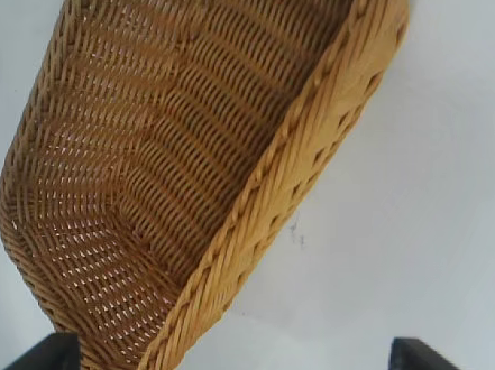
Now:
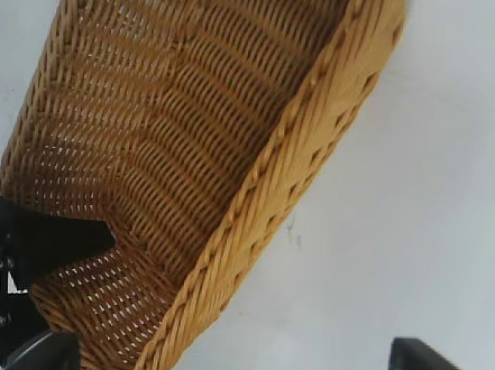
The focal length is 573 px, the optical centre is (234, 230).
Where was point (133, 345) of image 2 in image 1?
[136, 345]
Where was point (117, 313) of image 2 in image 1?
[120, 312]
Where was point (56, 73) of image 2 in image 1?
[60, 73]
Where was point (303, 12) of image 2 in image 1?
[307, 12]
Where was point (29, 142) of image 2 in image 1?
[33, 142]
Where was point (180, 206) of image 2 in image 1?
[183, 206]
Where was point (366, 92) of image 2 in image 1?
[369, 92]
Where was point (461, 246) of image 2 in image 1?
[465, 247]
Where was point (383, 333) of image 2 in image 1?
[385, 334]
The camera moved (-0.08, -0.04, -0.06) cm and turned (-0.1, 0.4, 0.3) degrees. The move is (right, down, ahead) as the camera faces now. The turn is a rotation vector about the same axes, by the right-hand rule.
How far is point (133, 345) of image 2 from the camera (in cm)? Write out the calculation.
In image 1: (136, 345)
Lens distortion: small
Corrected for the turn = (136, 345) rotated by (0.1, -0.4, -0.3) degrees = (133, 345)
Parallax in x = 133 - 133 = 0 px, too small to triangulate
Estimated depth ≈ 32.5 cm
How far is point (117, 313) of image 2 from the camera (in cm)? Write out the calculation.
In image 1: (120, 312)
Lens distortion: small
Corrected for the turn = (120, 312) rotated by (0.1, -0.4, -0.3) degrees = (116, 312)
Parallax in x = 116 - 117 = -1 px, too small to triangulate
Estimated depth ≈ 34.7 cm
